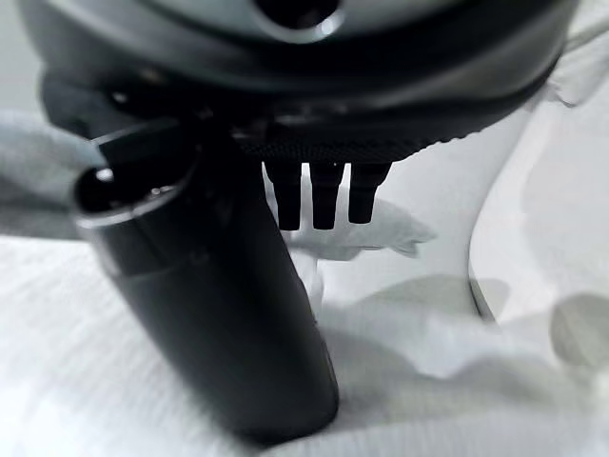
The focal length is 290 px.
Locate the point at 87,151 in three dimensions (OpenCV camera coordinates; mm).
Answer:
(-74, -29, 98)

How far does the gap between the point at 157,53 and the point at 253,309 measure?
5.2 cm

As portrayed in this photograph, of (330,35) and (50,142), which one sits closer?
(330,35)

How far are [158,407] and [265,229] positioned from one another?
0.067 metres

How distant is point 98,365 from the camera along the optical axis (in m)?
0.098

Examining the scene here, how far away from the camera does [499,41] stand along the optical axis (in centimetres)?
4.9

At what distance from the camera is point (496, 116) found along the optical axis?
0.064 meters

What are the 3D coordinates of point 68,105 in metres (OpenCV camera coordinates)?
(-0.043, -0.025, 0.053)

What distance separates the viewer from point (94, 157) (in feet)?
0.179

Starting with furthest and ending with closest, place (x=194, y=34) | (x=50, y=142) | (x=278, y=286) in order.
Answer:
(x=50, y=142) → (x=278, y=286) → (x=194, y=34)

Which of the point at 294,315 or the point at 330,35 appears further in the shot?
the point at 294,315

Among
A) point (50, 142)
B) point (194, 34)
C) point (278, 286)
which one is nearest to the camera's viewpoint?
point (194, 34)

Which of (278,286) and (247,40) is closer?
(247,40)

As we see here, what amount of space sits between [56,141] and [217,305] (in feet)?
0.286

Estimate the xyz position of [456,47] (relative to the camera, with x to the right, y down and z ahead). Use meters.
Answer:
(0.025, -0.032, 0.048)

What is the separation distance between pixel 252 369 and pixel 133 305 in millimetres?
33

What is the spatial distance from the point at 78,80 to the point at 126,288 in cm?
3.9

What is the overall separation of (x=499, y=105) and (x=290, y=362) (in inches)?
3.09

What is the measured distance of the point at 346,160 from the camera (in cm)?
7.7

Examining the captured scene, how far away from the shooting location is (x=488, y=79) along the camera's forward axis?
0.178ft

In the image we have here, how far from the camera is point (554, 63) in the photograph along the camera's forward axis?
65 millimetres

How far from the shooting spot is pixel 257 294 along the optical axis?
0.066 m

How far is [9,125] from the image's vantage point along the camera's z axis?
3.73 inches
